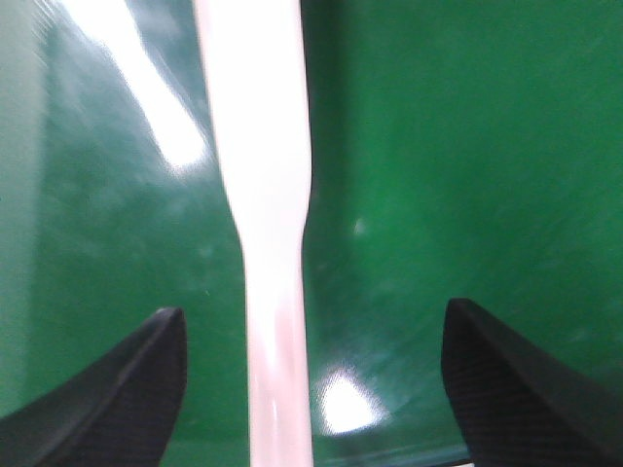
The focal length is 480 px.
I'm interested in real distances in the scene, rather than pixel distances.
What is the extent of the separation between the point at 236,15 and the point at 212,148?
7.9 centimetres

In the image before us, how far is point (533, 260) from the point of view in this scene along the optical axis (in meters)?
0.26

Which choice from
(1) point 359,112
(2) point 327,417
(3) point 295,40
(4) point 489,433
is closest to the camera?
(4) point 489,433

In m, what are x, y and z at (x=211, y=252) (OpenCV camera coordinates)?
(-0.055, 0.018, 0.258)

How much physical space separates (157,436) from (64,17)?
0.22 metres

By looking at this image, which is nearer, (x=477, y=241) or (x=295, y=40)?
(x=295, y=40)

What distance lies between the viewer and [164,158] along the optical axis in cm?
25.0

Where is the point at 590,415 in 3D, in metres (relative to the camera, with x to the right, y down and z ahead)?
(0.039, 0.028, 0.069)

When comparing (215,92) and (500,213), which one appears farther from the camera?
(500,213)

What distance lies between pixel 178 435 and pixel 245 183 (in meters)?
0.17

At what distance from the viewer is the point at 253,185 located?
0.645ft

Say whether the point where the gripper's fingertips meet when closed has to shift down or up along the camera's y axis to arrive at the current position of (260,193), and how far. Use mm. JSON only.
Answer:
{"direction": "up", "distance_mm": 40}

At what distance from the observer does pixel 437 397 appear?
271mm

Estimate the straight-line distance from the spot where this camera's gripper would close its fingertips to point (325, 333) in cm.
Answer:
14.8

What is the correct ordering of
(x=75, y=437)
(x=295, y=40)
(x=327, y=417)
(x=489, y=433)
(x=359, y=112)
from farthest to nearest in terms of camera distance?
1. (x=327, y=417)
2. (x=359, y=112)
3. (x=295, y=40)
4. (x=489, y=433)
5. (x=75, y=437)

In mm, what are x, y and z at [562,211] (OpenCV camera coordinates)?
(131, -4, 256)

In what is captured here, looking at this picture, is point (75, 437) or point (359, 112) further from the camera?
point (359, 112)

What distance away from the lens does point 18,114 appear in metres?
0.25

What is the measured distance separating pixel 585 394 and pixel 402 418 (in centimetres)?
21.4

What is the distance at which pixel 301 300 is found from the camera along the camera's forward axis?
0.652 feet

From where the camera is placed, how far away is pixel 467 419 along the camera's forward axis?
0.11 metres

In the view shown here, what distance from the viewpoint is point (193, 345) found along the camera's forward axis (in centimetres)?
26.5

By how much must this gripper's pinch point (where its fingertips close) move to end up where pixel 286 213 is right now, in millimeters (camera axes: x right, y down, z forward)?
(-11, -32, 76)

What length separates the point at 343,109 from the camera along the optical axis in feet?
0.81

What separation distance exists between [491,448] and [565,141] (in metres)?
0.20

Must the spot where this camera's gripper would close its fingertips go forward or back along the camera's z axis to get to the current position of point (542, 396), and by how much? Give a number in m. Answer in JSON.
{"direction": "back", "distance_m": 0.045}

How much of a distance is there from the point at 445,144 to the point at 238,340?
0.15m
